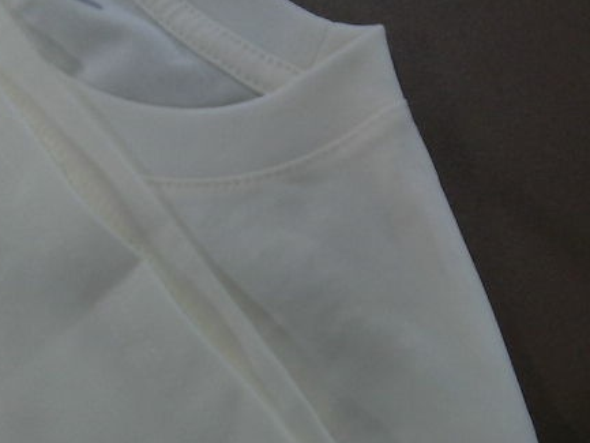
Operator: Please tell me the depth of the point at 361,66 as seen from the camera. (in cm) Number only.
Robot: 17.5
Operator: Tell me the distance between the point at 390,86 and the point at 285,244. (in cm) Number only.
Robot: 5.2
Operator: How far is the point at 507,136 located from the point at 361,66? (in cm) Number only.
Robot: 4.4
Operator: Let me check the distance from the point at 579,406 to the point at 455,323. (in cm) Number only.
Robot: 3.7
